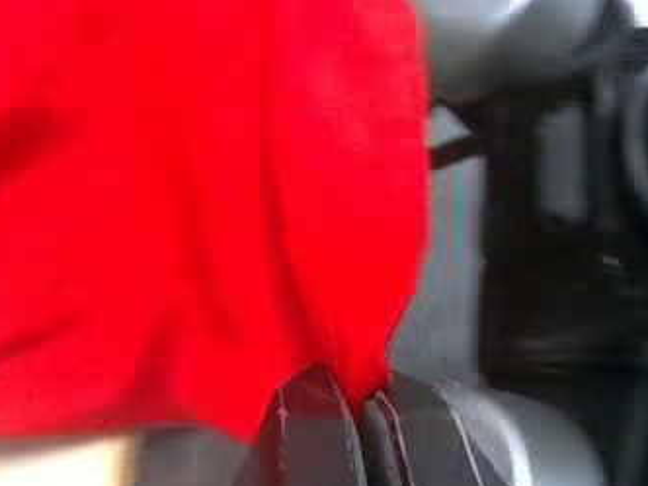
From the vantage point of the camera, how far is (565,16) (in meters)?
0.358

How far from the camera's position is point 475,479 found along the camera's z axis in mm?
69

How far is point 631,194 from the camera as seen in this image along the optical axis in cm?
27.8

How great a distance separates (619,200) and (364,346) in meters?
0.222

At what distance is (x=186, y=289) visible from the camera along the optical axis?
131 millimetres

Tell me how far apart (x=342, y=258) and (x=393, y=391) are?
17 millimetres

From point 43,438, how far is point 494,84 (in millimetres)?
298

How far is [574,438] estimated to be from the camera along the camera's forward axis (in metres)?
0.294

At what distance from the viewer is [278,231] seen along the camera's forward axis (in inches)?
3.89

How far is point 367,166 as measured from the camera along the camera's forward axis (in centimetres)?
9.9

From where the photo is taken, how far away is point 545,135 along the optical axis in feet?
1.050

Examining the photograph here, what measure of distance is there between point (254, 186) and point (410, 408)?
4.4 centimetres

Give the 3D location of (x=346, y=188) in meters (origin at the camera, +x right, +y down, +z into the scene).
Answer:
(0.003, -0.006, 0.096)

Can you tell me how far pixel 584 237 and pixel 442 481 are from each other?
246mm

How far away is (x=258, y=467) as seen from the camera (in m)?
0.071

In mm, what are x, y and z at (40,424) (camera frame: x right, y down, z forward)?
(-53, 33, 136)

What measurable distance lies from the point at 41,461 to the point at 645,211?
8.66 inches

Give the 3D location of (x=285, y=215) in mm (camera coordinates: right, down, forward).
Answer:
(-5, -3, 96)
